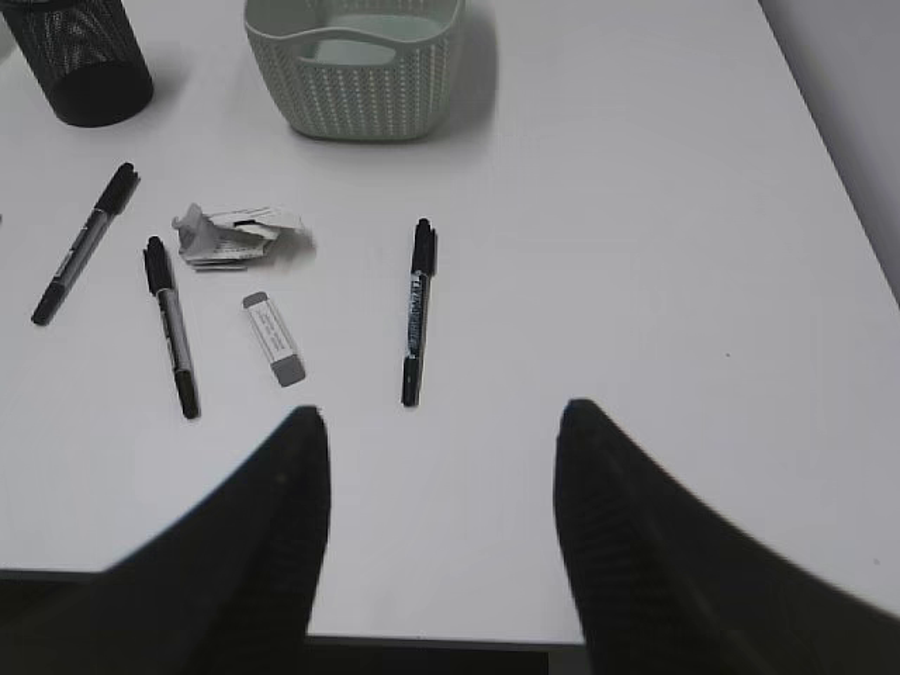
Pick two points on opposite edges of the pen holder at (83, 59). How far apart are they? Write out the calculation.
Actual span ≈ 7.4 cm
Opposite edges: (33, 72), (132, 33)
Apparent span = √((132 − 33)² + (72 − 33)²) = 106 px
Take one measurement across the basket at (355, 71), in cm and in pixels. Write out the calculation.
Actual span ≈ 13.2 cm
Opposite edges: (260, 71), (454, 71)
Apparent span = 454 − 260 = 194 px
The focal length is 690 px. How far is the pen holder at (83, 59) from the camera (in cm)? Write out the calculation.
Distance = focal length × actual span / apparent span = 690 × 7.4 / 106 = 48.2 cm
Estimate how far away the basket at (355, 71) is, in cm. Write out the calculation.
Distance = focal length × actual span / apparent span = 690 × 13.2 / 194 = 46.9 cm
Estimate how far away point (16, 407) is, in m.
0.379
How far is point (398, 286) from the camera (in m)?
0.432
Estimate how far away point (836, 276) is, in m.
0.435
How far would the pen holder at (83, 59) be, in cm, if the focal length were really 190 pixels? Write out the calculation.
Distance = focal length × actual span / apparent span = 190 × 7.4 / 106 = 13.3 cm
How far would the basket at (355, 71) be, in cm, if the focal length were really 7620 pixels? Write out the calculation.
Distance = focal length × actual span / apparent span = 7620 × 13.2 / 194 = 518.5 cm
